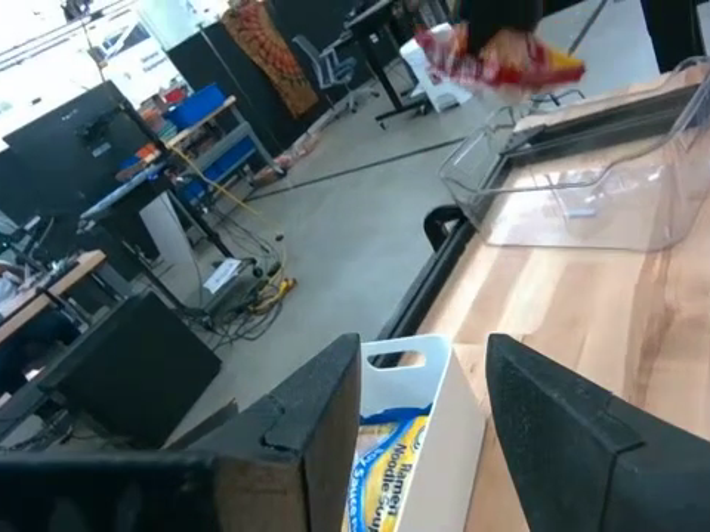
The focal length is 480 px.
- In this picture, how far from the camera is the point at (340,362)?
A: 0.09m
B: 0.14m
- A: 0.09m
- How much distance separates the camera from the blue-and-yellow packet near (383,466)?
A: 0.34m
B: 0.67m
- A: 0.34m
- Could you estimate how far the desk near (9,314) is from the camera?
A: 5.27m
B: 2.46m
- B: 2.46m
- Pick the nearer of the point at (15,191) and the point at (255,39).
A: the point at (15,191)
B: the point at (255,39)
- A: the point at (15,191)
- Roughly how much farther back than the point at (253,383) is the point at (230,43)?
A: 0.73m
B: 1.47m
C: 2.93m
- C: 2.93m
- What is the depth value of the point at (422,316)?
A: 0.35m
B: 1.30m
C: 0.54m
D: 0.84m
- C: 0.54m
